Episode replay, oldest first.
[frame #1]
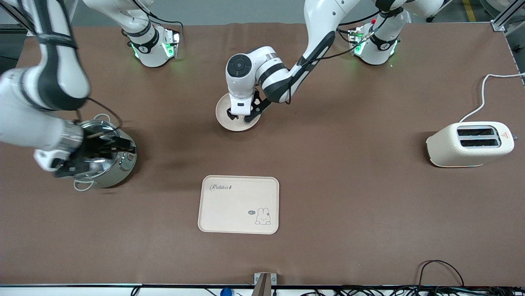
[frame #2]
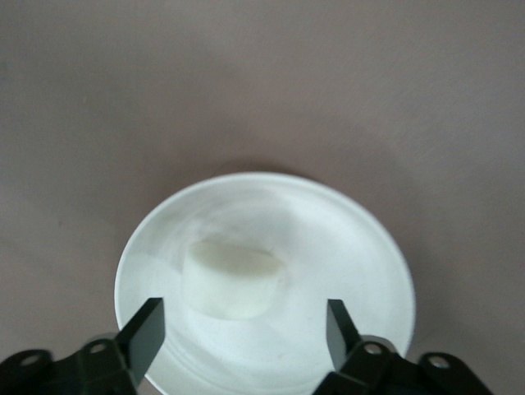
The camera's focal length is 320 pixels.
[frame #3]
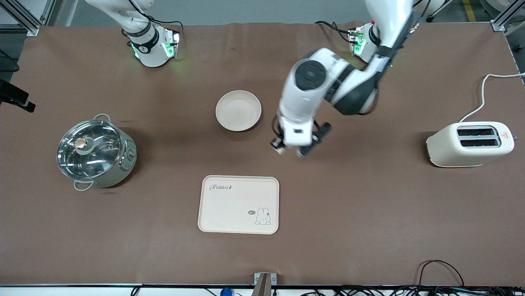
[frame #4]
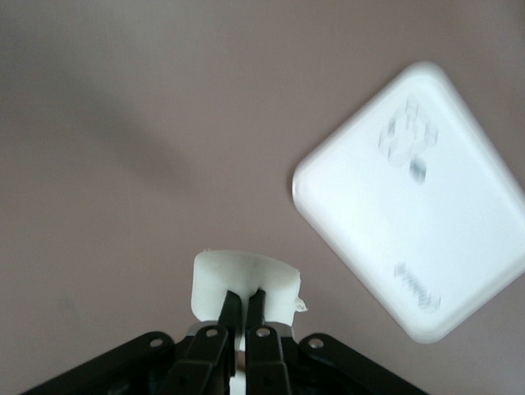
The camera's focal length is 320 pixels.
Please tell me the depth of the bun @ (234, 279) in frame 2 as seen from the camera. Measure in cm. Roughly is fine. It's about 21 centimetres away.
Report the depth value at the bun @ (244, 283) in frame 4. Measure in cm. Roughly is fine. Looks like 16 centimetres.
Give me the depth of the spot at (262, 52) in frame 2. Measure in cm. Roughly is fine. Close to 18 centimetres.
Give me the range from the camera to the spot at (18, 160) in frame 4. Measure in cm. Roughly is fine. Close to 34 centimetres.
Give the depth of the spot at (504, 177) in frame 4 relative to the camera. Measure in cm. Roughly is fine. Its depth is about 38 centimetres.
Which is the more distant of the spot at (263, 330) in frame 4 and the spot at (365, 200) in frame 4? the spot at (365, 200) in frame 4
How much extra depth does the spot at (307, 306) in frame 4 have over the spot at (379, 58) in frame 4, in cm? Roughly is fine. About 5 centimetres further away.
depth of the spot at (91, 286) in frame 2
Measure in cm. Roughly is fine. It's roughly 24 centimetres from the lens.
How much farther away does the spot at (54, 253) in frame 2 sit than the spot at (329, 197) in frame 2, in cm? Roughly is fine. My estimate is 4 centimetres.
